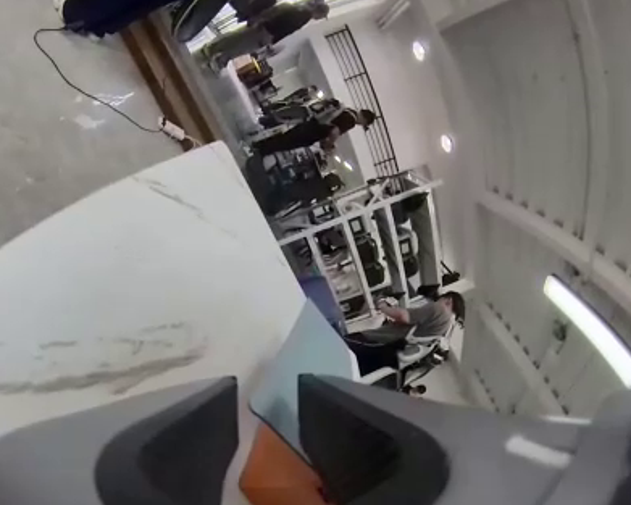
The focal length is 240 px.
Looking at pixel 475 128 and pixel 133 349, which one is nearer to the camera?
pixel 133 349

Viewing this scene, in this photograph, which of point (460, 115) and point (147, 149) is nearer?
point (147, 149)

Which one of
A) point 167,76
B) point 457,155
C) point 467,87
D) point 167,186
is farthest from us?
point 457,155

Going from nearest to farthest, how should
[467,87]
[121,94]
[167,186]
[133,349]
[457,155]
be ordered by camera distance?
[133,349]
[167,186]
[121,94]
[467,87]
[457,155]

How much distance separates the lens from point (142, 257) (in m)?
0.120

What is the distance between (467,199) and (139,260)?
356.1 cm

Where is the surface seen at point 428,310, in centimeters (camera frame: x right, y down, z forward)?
(79.9, 39.8, 165.2)

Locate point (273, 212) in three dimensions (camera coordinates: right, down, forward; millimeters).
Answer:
(-396, -392, 2294)

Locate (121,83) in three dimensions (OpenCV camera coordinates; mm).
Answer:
(-1261, -1200, 1141)

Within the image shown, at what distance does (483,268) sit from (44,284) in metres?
4.227

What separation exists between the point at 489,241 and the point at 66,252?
396.0 cm

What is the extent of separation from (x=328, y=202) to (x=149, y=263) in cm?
265.2

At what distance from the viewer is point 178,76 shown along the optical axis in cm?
164.4

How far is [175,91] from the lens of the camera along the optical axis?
1.639 meters

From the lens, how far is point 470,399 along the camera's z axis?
13.819 feet

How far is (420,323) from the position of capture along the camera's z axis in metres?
1.617

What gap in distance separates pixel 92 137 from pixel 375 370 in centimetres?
218.4

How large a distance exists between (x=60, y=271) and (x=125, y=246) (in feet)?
0.145

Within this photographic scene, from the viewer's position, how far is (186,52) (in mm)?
1838

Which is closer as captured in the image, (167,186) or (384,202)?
(167,186)

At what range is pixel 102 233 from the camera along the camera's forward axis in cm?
9.6

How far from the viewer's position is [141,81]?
137.5 centimetres

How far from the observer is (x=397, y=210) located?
2339mm
